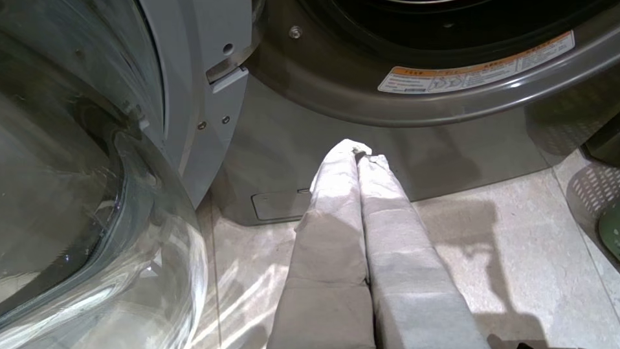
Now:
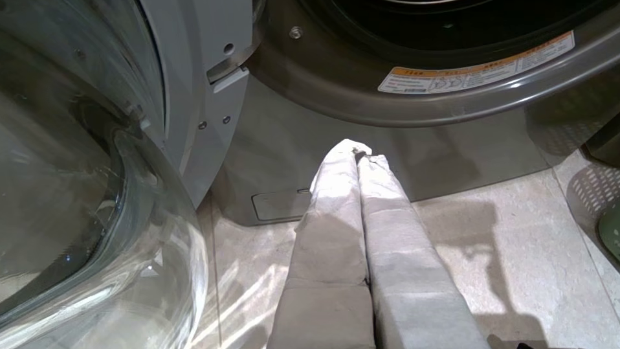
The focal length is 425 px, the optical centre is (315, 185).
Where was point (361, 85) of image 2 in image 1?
[361, 84]
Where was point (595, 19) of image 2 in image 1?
[595, 19]
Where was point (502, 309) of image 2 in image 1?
[502, 309]
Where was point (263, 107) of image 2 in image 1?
[262, 107]
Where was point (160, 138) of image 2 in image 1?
[159, 138]
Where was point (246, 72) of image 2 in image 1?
[245, 72]
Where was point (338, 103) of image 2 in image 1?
[337, 103]
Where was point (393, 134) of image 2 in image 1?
[393, 134]
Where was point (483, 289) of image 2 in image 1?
[482, 289]
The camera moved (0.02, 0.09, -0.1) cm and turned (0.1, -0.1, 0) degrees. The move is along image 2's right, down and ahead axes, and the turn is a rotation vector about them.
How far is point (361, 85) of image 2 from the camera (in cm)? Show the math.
In image 1: (361, 84)
Lens distortion: small
Corrected for the turn = (361, 84) rotated by (-0.1, 0.1, 0) degrees = (362, 85)
Shift in x = 362 - 361 = 1 px, too small to triangulate
Depth ~ 48.8 cm
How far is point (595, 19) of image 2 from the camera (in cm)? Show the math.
In image 1: (595, 19)
Lens distortion: small
Corrected for the turn = (595, 19) rotated by (-0.1, 0.1, 0) degrees = (596, 20)
Shift in x = 596 - 595 = 1 px, too small to triangulate
Depth ~ 48.2 cm
